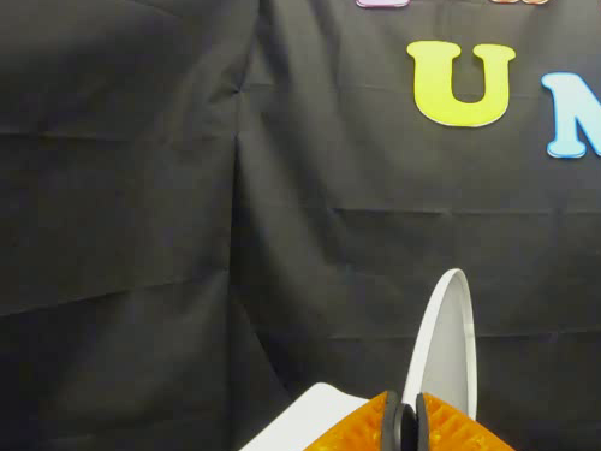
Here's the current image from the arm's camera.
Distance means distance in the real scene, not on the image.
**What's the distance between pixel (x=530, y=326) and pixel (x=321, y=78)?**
1.046 metres

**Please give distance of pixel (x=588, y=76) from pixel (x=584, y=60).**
0.072 metres

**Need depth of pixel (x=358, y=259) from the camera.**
1.101 metres

